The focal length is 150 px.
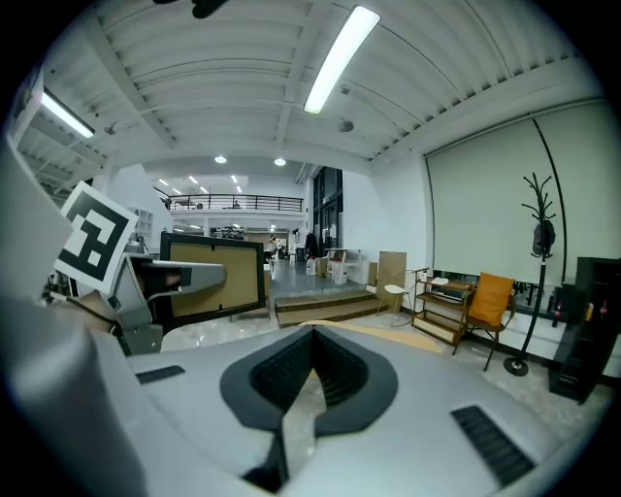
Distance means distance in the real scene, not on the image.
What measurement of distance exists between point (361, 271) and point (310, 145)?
2.71 meters

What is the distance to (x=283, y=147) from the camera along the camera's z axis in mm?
2173

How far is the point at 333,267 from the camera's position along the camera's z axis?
3421 millimetres

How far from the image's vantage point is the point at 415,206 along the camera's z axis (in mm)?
1972

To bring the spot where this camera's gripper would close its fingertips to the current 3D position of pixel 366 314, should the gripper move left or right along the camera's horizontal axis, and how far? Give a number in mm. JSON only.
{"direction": "right", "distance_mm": 859}

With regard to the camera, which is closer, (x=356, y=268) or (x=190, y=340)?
(x=190, y=340)

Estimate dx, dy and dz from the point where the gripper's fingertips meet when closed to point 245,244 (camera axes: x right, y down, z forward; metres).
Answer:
(-0.100, -0.066, 0.113)

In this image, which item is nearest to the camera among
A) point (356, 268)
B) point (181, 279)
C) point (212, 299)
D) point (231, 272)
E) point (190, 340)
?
point (181, 279)

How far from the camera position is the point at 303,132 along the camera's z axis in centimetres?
200.5

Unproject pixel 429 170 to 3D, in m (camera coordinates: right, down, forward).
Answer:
(1.895, -1.343, 1.832)

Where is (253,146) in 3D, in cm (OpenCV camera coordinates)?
(-98.3, -177.1, 202.5)

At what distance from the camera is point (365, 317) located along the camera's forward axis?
209.6cm

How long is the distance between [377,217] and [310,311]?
2.21 meters

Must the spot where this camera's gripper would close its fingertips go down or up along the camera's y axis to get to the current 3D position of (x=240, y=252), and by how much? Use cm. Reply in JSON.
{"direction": "up", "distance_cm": 5.3}

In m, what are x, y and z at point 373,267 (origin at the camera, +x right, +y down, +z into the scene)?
(1.241, 0.305, 2.896)

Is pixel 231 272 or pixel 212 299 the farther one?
pixel 231 272

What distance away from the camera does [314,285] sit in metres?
2.94

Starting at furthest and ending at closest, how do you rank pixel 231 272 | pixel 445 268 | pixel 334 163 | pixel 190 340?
1. pixel 334 163
2. pixel 445 268
3. pixel 190 340
4. pixel 231 272

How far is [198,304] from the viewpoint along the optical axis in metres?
0.16

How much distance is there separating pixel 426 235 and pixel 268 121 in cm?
287.4

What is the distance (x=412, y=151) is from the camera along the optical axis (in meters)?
1.88

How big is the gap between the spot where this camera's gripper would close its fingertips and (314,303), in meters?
2.28

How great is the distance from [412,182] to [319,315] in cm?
255.7

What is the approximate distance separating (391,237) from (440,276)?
1.08 metres

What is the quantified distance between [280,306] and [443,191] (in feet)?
9.90

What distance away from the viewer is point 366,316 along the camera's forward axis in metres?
2.13

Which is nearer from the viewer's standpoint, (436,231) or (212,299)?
(212,299)
